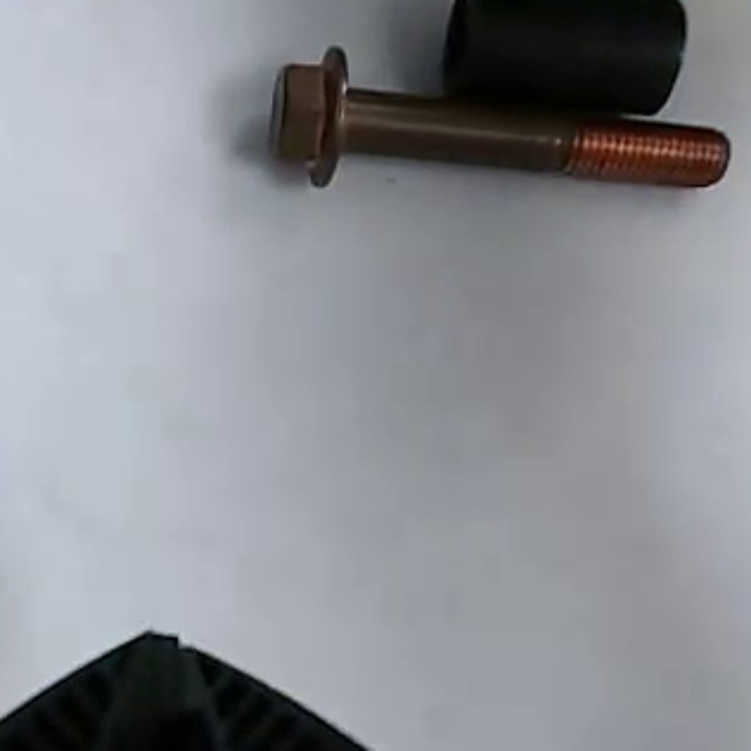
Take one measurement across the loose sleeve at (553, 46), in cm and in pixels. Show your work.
Real span ~ 3.6 cm
Opposite edges: (447, 36), (680, 59)
Span in pixels = sqrt((680 - 447)**2 + (59 - 36)**2) = 234 px
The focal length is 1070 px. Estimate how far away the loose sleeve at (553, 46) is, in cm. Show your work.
Distance from the camera = focal length * real span / span in pixels = 1070 * 3.6 / 234 = 16.5 cm
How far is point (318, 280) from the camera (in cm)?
17.5
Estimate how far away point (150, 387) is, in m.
0.172
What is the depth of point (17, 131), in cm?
17.3
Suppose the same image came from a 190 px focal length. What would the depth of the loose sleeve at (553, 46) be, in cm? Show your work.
Distance from the camera = focal length * real span / span in pixels = 190 * 3.6 / 234 = 2.9 cm
